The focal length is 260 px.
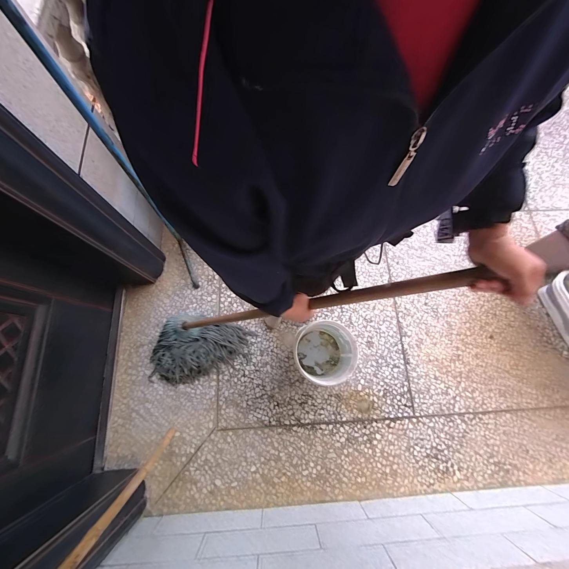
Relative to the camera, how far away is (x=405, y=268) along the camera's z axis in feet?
4.460

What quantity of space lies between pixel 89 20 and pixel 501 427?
64.58 inches

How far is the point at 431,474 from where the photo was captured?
1.067 metres

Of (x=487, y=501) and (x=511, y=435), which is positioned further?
(x=511, y=435)

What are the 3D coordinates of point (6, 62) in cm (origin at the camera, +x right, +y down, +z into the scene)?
(-61.9, -49.3, 57.1)

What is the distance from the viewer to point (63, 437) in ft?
2.905

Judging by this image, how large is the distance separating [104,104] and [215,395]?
1287 mm

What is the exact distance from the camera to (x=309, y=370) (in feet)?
3.870

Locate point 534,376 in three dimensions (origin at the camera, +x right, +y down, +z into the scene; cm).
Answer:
(116.2, 42.8, 119.6)

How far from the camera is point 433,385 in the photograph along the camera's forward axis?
1186mm

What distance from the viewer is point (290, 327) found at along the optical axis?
1.249m

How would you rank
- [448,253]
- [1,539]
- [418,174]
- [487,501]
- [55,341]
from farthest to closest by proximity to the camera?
[448,253]
[487,501]
[55,341]
[1,539]
[418,174]

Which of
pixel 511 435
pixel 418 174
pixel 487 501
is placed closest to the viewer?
pixel 418 174

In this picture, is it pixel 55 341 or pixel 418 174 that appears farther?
pixel 55 341

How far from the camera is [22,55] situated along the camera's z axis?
61.0cm

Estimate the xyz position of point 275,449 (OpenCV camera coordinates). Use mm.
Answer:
(-39, 703, 1096)

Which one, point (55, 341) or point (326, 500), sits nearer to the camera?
point (55, 341)

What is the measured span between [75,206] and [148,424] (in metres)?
0.897

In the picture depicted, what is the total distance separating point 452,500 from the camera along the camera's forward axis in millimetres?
989

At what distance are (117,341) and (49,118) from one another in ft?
2.865

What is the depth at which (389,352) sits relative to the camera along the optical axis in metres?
1.230

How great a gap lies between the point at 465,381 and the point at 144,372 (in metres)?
1.468

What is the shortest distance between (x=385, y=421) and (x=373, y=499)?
29.5cm
